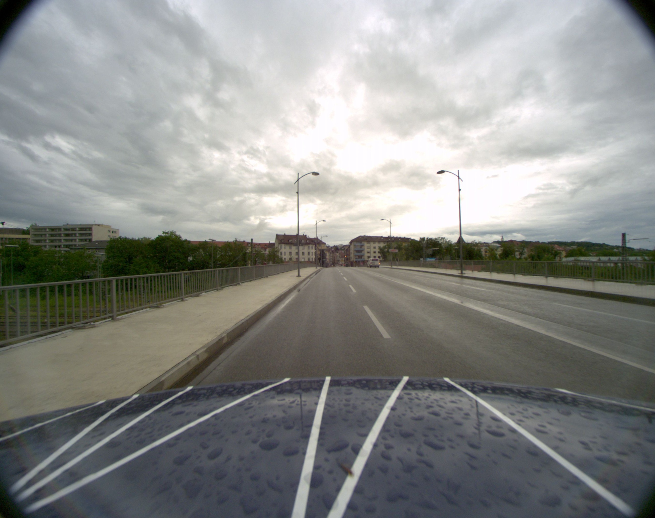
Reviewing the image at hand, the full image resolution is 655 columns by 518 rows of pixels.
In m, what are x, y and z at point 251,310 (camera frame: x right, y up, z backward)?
(-2.38, -1.49, -7.02)

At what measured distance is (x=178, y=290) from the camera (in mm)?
7658

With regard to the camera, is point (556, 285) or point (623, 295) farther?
point (556, 285)

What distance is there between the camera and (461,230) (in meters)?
18.8

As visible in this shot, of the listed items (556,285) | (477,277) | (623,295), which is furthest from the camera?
(477,277)

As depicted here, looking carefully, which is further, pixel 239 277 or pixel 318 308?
pixel 239 277

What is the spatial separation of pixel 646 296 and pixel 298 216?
18158mm

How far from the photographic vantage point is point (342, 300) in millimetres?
9258

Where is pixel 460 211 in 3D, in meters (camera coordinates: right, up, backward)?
(10.81, 4.08, -18.83)

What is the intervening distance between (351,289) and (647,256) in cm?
12862

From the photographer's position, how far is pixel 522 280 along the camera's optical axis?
45.0 feet

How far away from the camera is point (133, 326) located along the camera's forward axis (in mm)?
5379

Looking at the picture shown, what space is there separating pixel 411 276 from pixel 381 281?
547 centimetres

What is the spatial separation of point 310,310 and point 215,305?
10.3 ft

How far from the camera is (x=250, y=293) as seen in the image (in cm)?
1033

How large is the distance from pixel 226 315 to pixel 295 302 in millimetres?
3007

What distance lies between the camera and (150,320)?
5926mm

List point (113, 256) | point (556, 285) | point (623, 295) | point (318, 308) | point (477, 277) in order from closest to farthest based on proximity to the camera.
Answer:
point (318, 308), point (623, 295), point (556, 285), point (477, 277), point (113, 256)

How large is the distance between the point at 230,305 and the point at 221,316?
138cm

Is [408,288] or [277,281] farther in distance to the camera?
[277,281]

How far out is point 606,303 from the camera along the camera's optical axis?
27.1ft

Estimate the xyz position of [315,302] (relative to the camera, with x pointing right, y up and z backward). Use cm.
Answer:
(-51, -158, -902)

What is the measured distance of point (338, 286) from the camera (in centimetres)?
1363
